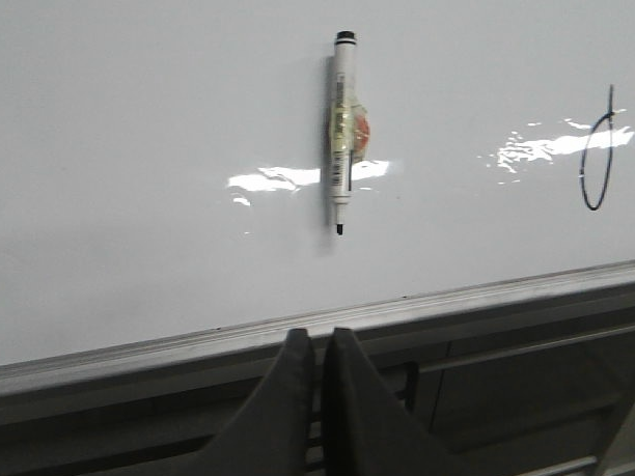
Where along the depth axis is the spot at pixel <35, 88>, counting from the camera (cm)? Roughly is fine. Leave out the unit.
32
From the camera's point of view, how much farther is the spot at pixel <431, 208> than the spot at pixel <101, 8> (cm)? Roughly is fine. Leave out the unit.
6
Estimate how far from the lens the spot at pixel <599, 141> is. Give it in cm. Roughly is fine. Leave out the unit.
41
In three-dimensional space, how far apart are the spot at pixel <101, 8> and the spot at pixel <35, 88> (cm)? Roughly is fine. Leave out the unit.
7
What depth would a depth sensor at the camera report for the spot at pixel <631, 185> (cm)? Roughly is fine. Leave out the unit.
42
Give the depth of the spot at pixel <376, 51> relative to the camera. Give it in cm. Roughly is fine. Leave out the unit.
37
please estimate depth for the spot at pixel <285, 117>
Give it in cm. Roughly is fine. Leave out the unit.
36
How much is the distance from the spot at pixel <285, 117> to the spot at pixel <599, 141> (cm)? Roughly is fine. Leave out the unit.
25
